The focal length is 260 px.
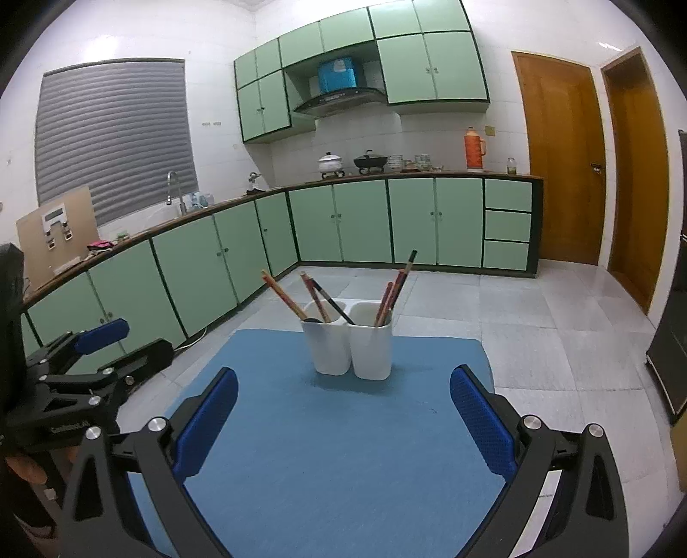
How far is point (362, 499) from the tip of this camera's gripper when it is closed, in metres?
0.251

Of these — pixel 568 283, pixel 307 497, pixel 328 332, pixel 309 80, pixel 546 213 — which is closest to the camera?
pixel 307 497

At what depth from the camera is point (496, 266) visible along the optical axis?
5.947ft

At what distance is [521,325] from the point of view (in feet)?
4.134

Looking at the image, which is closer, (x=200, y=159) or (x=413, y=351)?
(x=413, y=351)

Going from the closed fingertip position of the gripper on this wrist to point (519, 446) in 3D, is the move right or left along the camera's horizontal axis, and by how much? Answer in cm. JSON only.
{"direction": "right", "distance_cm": 5.7}

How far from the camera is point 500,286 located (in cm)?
169.4

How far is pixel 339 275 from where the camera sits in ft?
7.340

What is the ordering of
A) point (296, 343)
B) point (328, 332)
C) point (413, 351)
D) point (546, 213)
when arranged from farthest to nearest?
point (546, 213) > point (296, 343) > point (413, 351) > point (328, 332)

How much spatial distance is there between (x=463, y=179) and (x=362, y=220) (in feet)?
2.931

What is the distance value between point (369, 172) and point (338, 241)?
2.272ft

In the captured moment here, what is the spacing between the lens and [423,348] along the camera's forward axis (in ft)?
1.649

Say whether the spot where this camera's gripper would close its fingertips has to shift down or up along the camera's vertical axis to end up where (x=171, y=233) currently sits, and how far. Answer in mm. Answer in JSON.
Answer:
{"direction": "up", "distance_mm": 392}

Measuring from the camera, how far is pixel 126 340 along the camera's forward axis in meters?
1.088

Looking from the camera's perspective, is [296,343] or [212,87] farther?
[212,87]

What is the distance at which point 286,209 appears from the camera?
2330 mm

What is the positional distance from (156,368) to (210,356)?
1501 mm

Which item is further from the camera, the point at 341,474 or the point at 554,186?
the point at 554,186

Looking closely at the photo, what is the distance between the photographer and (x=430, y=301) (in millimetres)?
1658

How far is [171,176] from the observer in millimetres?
1556

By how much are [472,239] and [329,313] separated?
1.745 m

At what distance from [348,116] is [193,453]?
2.824 metres

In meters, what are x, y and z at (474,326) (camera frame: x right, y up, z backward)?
(0.734, -0.192, -1.342)

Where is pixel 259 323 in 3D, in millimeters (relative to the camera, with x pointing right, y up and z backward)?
(-560, -209, -1687)

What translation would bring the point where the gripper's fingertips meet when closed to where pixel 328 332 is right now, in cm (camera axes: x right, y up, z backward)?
(-2.5, -2.7, -28.8)

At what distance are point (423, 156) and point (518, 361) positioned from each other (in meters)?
1.581

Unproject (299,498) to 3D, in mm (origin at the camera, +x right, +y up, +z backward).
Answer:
(-56, -263, -257)
